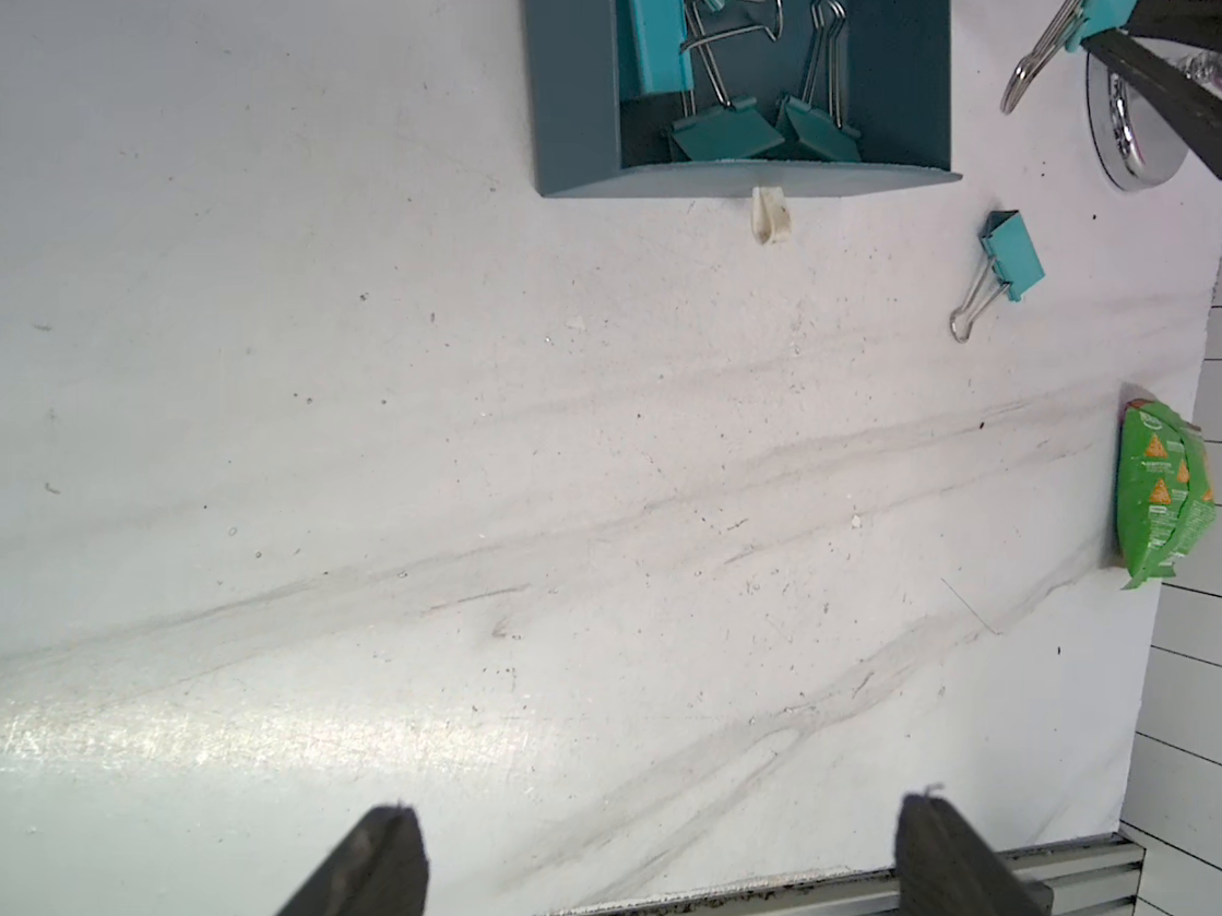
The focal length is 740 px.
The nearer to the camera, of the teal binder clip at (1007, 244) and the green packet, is the teal binder clip.
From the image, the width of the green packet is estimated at 8 cm.
